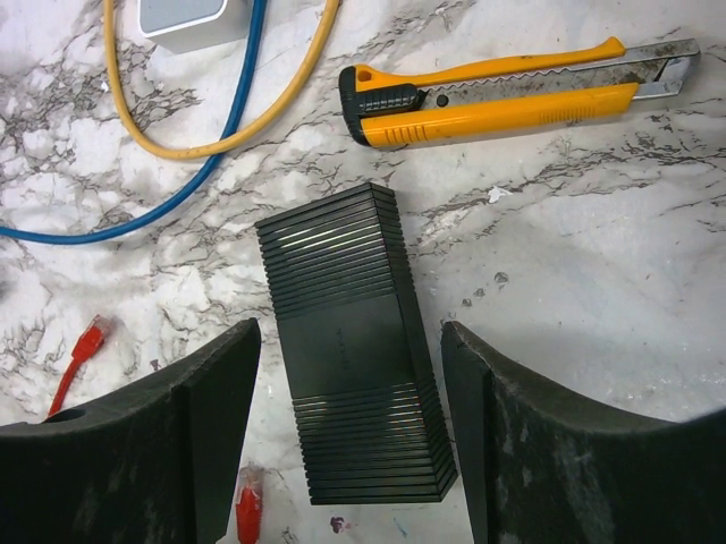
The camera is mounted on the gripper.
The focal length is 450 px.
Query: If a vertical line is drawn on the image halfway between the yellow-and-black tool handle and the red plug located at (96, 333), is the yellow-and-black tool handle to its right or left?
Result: right
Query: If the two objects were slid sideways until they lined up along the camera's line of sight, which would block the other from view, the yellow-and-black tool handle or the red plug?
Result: the yellow-and-black tool handle
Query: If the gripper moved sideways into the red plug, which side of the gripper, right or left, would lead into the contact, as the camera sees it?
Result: left
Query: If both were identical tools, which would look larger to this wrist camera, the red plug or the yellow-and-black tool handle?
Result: the yellow-and-black tool handle
